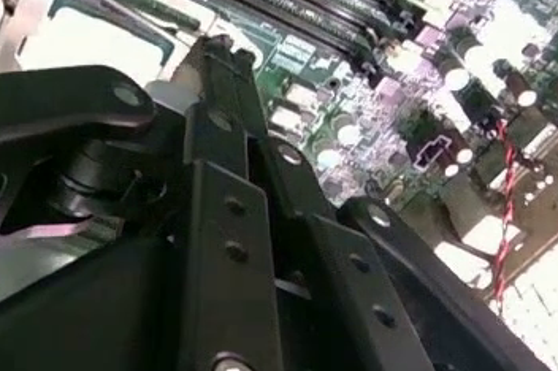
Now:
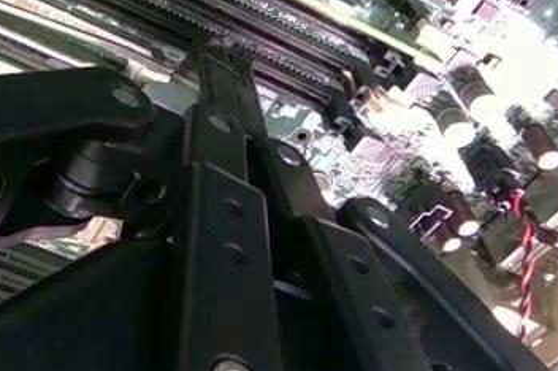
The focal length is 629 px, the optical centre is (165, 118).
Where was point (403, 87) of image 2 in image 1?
[413, 39]
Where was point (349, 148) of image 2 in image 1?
[372, 87]
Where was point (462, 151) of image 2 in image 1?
[458, 94]
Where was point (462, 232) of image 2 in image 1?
[459, 159]
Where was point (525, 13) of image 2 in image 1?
out of view
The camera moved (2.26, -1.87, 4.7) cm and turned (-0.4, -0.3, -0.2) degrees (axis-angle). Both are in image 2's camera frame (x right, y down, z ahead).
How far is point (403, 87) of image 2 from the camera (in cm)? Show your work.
In image 1: (413, 39)
Lens distortion: small
With the camera's turn undone = (413, 39) rotated by (0.4, 0.3, 0.2) degrees = (417, 35)
Shift in y = 35 − 87 = -52 px
Pixels from centre = 35 − 118 = -83 px
Depth = (focal length × move down − pixels from centre × move ahead) / shift = (629 × (-1.87) − (-83) × 4.7) / (-52) = (-1176.23 − (-390.1)) / (-52) = -786.13 / (-52) = 15.1 cm
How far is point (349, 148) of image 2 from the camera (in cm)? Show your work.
In image 1: (372, 87)
Lens distortion: small
With the camera's turn undone = (372, 87) rotated by (0.4, 0.3, 0.2) degrees = (376, 83)
Shift in y = 83 − 148 = -65 px
Pixels from centre = 83 − 118 = -35 px
Depth = (focal length × move down − pixels from centre × move ahead) / shift = (629 × (-1.87) − (-35) × 4.7) / (-65) = (-1176.23 − (-164.5)) / (-65) = -1011.73 / (-65) = 15.6 cm
